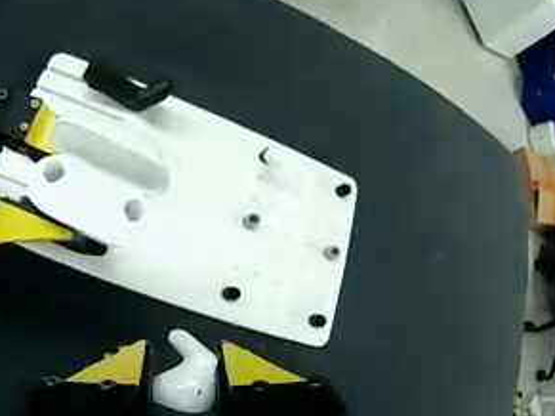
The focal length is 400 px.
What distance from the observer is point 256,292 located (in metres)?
0.31

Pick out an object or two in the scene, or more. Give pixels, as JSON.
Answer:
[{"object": "small white earbud", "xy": [185, 378]}]

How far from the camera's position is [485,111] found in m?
2.03

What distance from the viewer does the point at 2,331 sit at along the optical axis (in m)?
0.22

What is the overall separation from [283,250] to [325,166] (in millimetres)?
93

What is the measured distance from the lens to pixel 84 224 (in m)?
0.14

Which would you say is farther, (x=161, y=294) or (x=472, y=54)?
(x=472, y=54)

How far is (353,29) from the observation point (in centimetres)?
166.0

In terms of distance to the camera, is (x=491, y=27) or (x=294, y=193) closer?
(x=294, y=193)

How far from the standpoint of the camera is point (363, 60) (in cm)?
45.8

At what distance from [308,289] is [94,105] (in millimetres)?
231

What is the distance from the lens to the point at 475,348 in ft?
1.45

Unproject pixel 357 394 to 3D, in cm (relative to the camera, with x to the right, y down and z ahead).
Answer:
(8.2, 17.2, 34.7)

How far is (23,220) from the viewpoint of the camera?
0.13 meters

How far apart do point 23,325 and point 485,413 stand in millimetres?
537

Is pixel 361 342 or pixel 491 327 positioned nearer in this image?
pixel 361 342

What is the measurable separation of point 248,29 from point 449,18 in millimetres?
2331

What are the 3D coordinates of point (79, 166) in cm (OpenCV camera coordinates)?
(-7.4, -1.5, 13.8)
